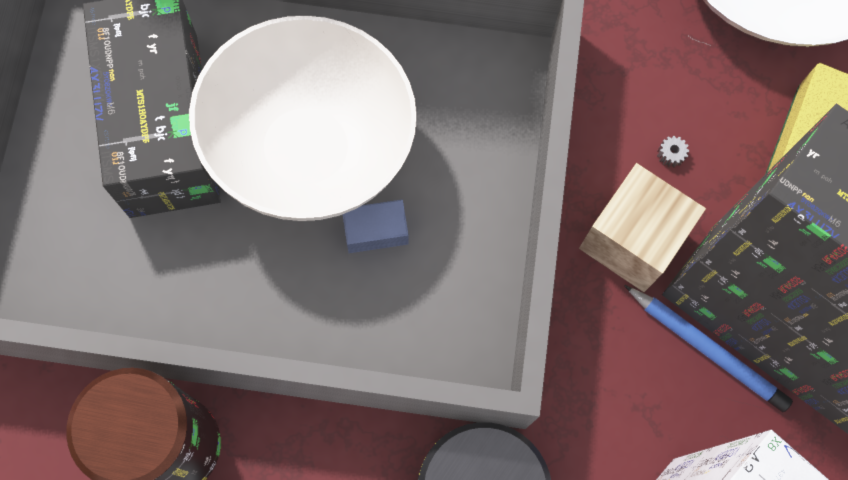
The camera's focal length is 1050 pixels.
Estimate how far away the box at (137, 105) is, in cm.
67.1
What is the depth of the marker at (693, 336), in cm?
68.6
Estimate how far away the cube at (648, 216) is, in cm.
73.1
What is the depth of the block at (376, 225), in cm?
70.6
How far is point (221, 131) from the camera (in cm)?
69.9
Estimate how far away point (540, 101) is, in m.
0.762
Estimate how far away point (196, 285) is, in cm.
71.9
